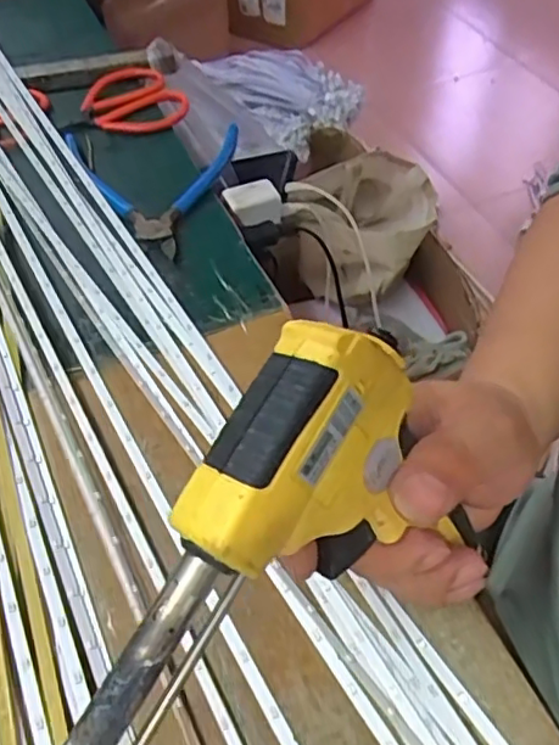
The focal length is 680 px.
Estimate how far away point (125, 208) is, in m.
0.492
